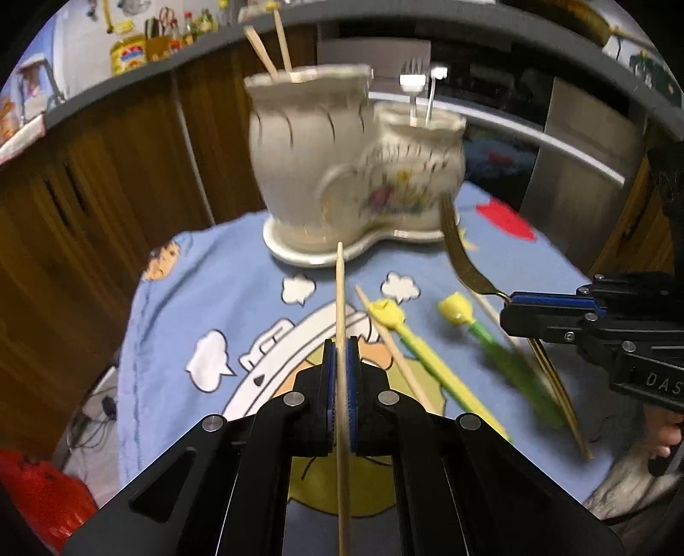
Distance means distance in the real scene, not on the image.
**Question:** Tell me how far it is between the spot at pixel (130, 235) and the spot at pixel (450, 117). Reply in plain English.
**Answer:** roughly 78.9 cm

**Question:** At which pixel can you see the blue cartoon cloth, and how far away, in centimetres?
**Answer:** (171, 341), 16.8 cm

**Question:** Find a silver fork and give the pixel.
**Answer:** (412, 85)

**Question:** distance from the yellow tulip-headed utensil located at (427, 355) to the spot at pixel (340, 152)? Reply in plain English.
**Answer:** Close to 13.8 cm.

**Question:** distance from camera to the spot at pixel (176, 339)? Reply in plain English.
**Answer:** Approximately 17.0 cm.

